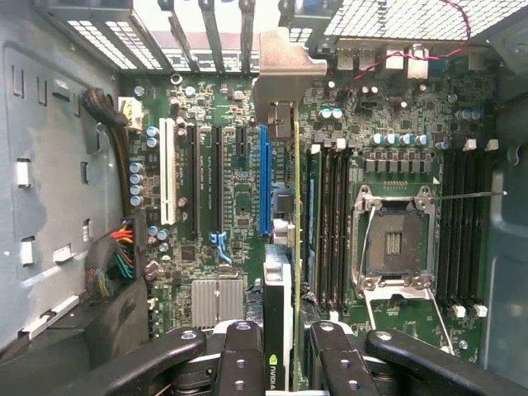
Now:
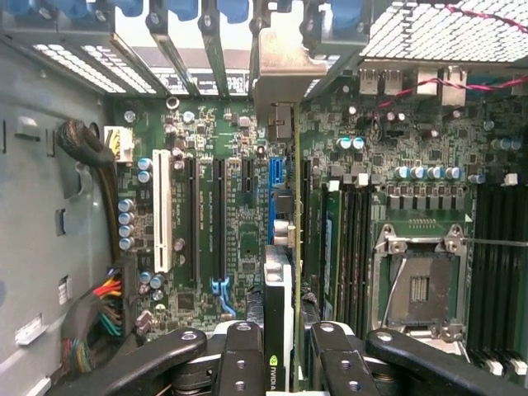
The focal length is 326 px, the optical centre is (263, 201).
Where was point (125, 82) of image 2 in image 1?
[137, 57]
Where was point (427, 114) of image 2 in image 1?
[398, 88]
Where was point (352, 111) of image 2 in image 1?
[331, 85]
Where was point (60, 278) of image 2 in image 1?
[84, 219]
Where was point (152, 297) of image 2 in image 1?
[158, 249]
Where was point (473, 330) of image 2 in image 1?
[441, 279]
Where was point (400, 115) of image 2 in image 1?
[373, 88]
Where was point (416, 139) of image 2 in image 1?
[388, 110]
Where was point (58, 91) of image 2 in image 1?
[83, 63]
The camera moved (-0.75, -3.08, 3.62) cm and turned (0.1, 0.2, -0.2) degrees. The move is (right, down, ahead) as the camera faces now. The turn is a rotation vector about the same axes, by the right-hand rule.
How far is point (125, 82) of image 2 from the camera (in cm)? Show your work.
Match in image 1: (137, 57)
Lens distortion: small
Without the rotation = (137, 57) rotated by (-0.1, -0.2, 0.2) degrees = (136, 57)
Shift in y = 57 - 82 = -25 px
Pixels from centre = 57 - 201 = -144 px
Depth = (focal length * move down - pixels from centre * move ahead) / shift = (326 * (-3.08) - (-144) * 3.62) / (-25) = (-1004.08 - (-521.28)) / (-25) = -482.8 / (-25) = 19.3 cm
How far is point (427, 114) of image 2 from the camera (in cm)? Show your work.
Match in image 1: (398, 88)
Lens distortion: small
Without the rotation = (398, 88) rotated by (-0.1, -0.2, 0.2) degrees = (397, 89)
Shift in x = 397 - 427 = -30 px
Pixels from centre = 397 - 263 = 134 px
Depth = (focal length * move right - pixels from centre * move ahead) / shift = (326 * (-0.75) - 134 * 3.62) / (-30) = (-244.5 - 485.08) / (-30) = -729.58 / (-30) = 24.3 cm
